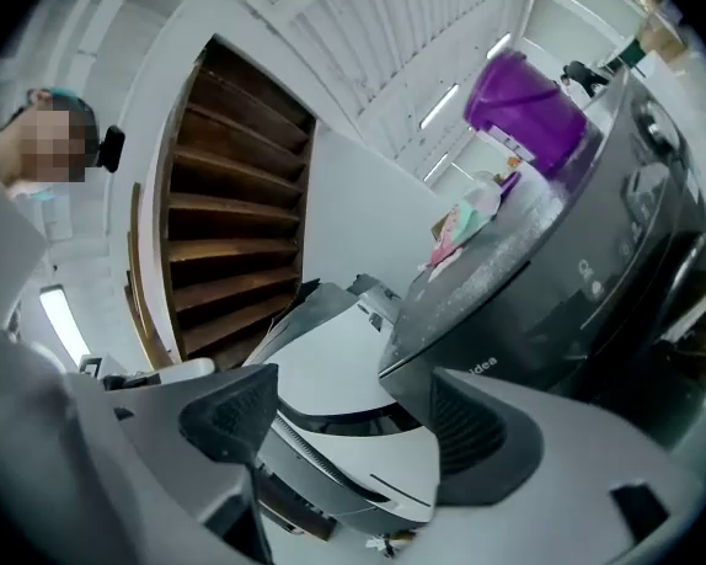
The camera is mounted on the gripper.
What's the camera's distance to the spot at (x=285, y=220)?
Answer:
Roughly 1.54 metres.
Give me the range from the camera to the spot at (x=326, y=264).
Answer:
Roughly 1.71 metres.
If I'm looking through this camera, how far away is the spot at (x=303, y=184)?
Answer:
Roughly 1.61 metres.
